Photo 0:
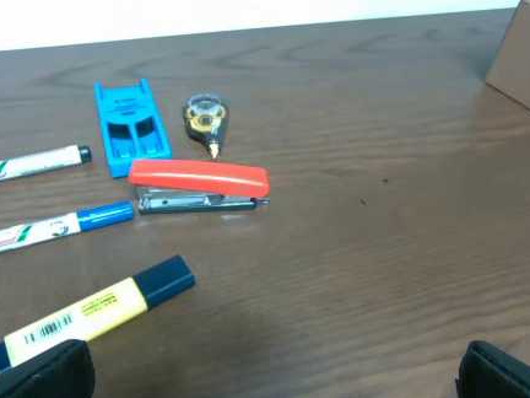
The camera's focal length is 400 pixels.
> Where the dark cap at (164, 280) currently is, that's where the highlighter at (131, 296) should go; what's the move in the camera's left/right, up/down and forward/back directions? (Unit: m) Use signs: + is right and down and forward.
0.018, -0.008, 0.010
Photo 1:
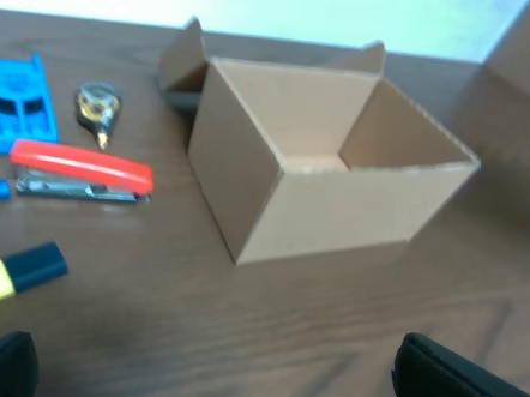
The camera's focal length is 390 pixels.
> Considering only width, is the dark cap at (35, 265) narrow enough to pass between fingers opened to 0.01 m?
no
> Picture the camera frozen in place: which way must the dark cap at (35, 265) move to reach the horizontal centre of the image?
right
